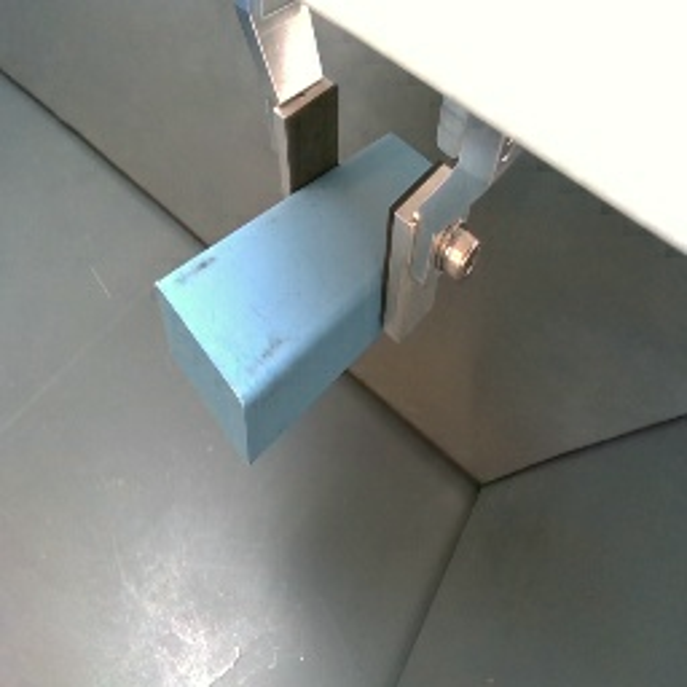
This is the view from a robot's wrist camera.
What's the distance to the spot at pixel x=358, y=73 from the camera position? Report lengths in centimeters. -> about 26.5 centimeters
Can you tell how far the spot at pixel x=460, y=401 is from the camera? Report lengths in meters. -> about 0.258 meters
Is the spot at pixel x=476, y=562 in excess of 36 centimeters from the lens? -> no
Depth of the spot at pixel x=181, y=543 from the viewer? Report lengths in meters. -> about 0.236 meters
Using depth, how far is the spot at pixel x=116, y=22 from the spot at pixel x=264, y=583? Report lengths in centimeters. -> about 35.0 centimeters
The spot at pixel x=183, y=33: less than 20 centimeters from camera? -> no
